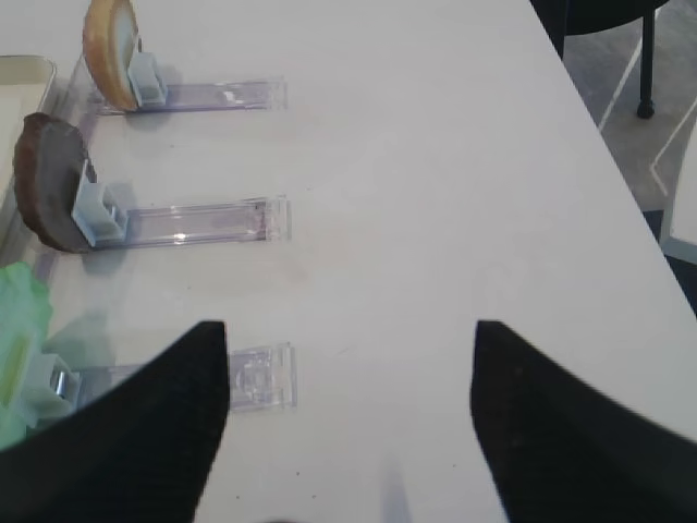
1. Guess how far the spot at pixel column 403, row 352 is from the lens.
(A) 34.4 cm
(B) 19.3 cm
A
2. Need to know the nearer one: the spot at pixel column 422, row 255 or the spot at pixel column 90, row 385.
(A) the spot at pixel column 90, row 385
(B) the spot at pixel column 422, row 255
A
3. Estimate the distance between the camera and the spot at pixel column 435, row 427.
(A) 20.0 cm
(B) 49.9 cm
(C) 31.6 cm
(D) 12.6 cm
C
4. Would you say the spare patty seen at column 48, row 185 or the spot at pixel column 508, row 439 is farther from the camera?
(A) the spot at pixel column 508, row 439
(B) the spare patty seen at column 48, row 185
B
5. Work out how far the spot at pixel column 423, row 366 is from the camera's viewpoint.
(A) 33.8 cm
(B) 54.4 cm
A
6. Tell me the distance from the viewpoint to the spot at pixel column 4, row 366.
(A) 14.4 cm
(B) 27.4 cm
B
